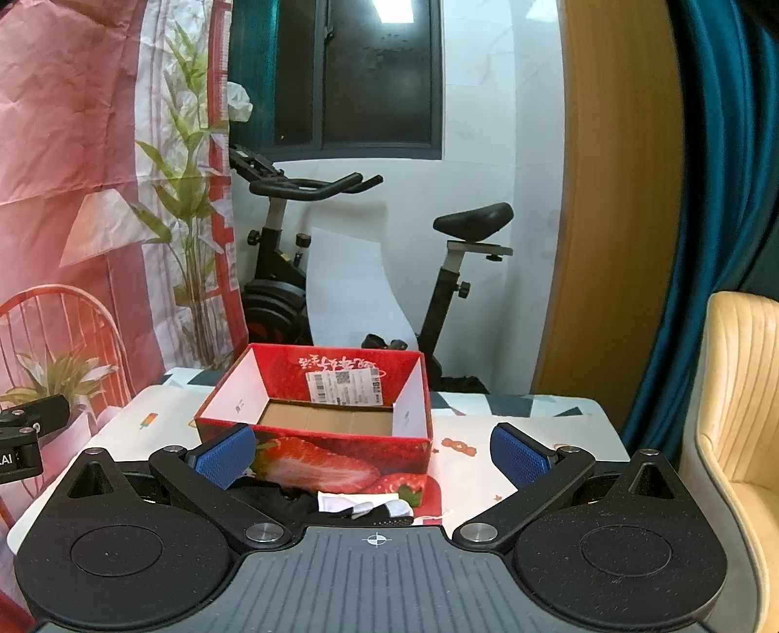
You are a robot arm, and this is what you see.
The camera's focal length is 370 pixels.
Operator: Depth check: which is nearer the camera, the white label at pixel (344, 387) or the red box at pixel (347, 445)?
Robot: red box
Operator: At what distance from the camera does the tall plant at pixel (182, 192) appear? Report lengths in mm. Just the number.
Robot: 757
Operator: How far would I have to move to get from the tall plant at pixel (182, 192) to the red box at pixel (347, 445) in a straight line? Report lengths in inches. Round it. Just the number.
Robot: 29
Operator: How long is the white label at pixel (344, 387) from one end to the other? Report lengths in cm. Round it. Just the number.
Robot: 13
